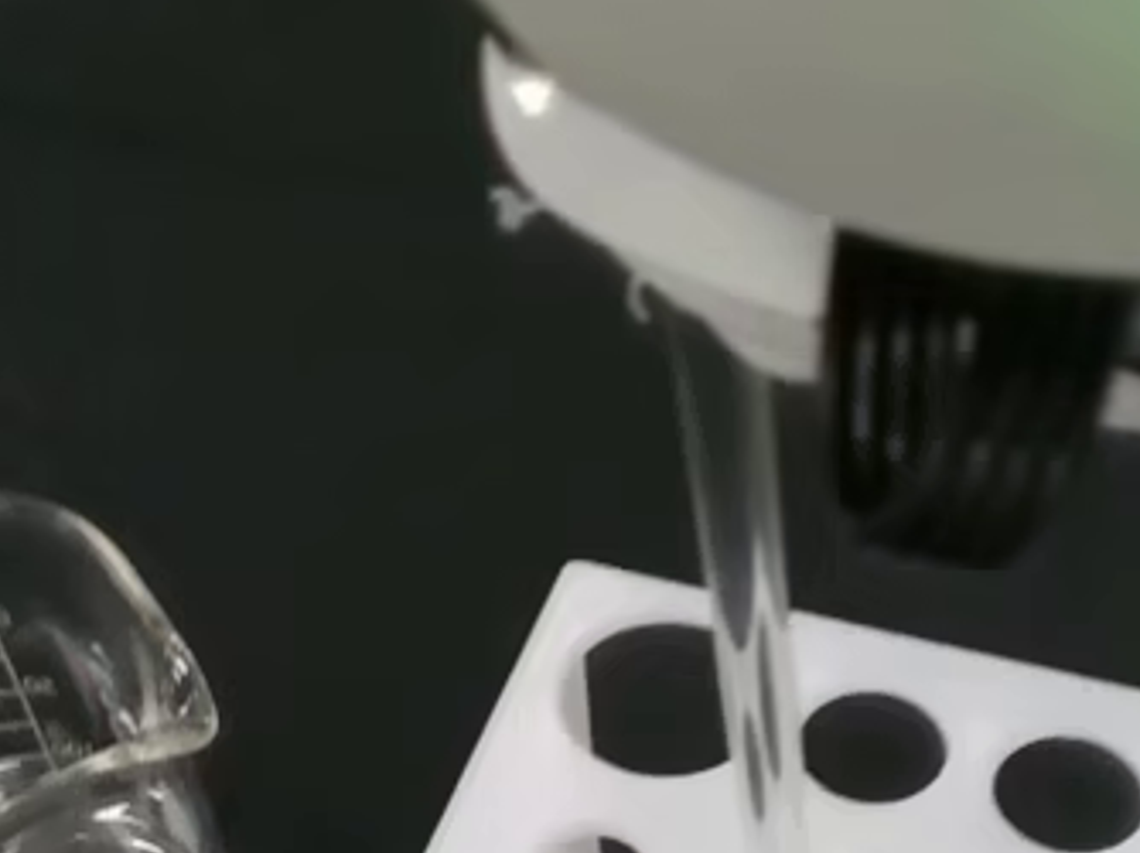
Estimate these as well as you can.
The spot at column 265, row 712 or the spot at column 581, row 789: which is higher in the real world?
spot at column 581, row 789
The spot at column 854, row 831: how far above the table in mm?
88
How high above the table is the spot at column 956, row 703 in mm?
87
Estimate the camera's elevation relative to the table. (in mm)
324
